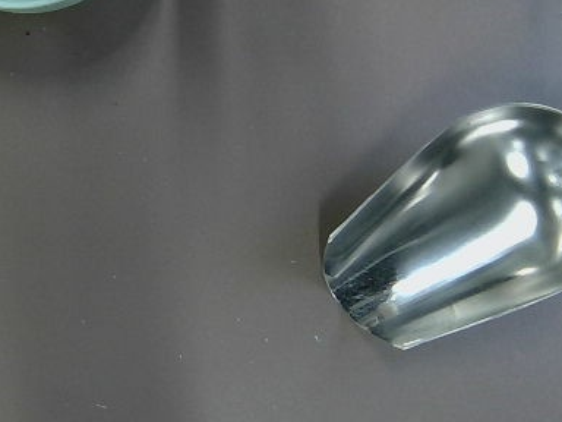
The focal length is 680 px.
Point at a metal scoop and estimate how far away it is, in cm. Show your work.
Position in the image: (502, 213)
Edge pixels: (466, 118), (531, 302)
Apparent size = sqrt((531 - 466)**2 + (302 - 118)**2) = 195 px
Physical size ~ 9.8 cm
Distance from the camera = focal length * physical size / apparent size = 680 * 9.8 / 195 = 34.2 cm
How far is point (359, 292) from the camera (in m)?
0.362
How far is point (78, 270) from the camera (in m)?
0.380
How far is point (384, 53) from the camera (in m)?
0.379
